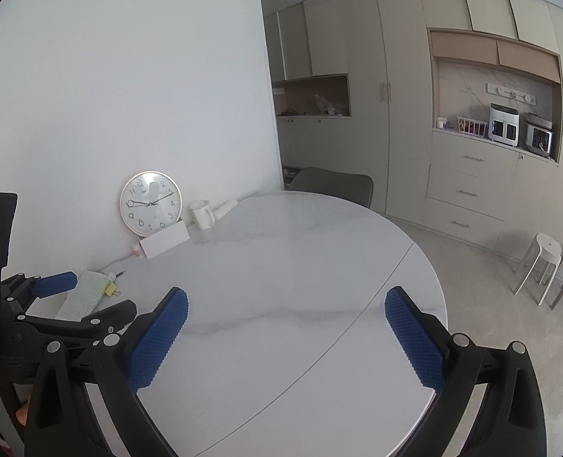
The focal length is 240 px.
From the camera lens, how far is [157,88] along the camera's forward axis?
2.333 ft

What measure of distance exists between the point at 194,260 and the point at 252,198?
0.485 meters

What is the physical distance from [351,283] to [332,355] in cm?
22.2

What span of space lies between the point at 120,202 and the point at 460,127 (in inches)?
91.65

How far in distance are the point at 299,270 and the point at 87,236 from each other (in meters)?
0.784

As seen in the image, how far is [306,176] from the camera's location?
1.217 metres

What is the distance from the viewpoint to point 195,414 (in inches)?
13.19

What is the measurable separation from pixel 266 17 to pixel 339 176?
8.103 feet

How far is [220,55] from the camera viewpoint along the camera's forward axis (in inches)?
33.17

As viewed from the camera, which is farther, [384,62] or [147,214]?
[384,62]

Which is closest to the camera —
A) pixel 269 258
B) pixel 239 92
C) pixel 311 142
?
pixel 269 258

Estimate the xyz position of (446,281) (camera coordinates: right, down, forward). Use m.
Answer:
(1.196, 0.395, 1.413)

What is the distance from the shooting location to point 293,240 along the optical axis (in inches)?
32.06

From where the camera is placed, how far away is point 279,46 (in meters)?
2.153

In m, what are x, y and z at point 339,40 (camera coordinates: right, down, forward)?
(0.529, -1.732, 1.659)

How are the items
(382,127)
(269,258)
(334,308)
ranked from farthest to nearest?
(382,127)
(269,258)
(334,308)

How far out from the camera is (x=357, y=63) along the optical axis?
1685 mm

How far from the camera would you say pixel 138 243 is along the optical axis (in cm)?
81.4

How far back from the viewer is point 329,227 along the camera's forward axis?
856mm

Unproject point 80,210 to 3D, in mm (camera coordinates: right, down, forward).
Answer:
(-728, -61, 637)

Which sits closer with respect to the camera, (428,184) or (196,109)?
(196,109)

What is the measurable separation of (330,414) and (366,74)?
2261mm

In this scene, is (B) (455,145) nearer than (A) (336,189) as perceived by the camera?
No
